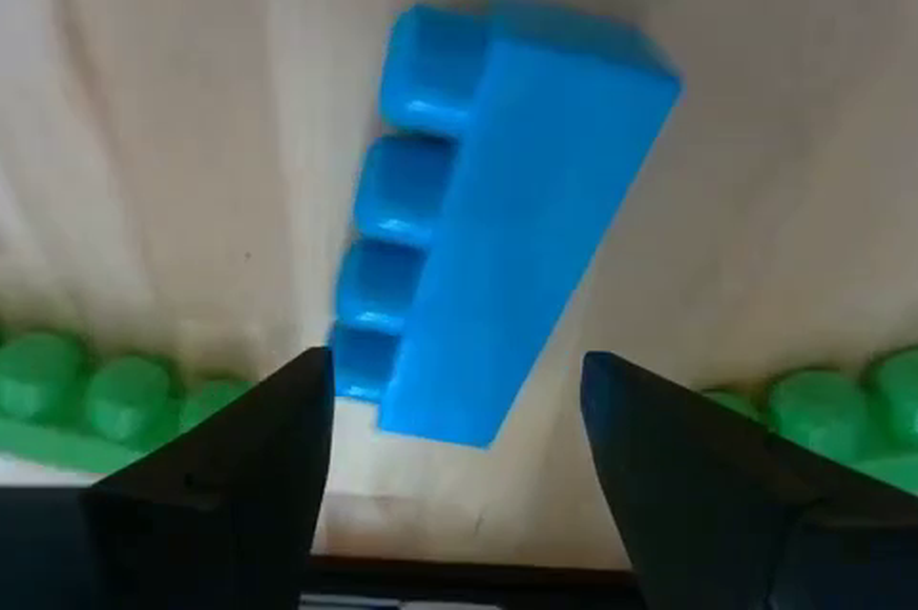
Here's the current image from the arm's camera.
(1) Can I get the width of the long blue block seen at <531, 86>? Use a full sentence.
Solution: Measured across, the long blue block seen at <531, 86> comes to 59 mm.
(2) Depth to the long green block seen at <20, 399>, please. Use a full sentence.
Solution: The long green block seen at <20, 399> is at a depth of 204 mm.
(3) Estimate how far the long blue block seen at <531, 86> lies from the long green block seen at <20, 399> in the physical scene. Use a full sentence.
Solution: The Euclidean distance from the long green block seen at <20, 399> to the long blue block seen at <531, 86> measures 188 mm.
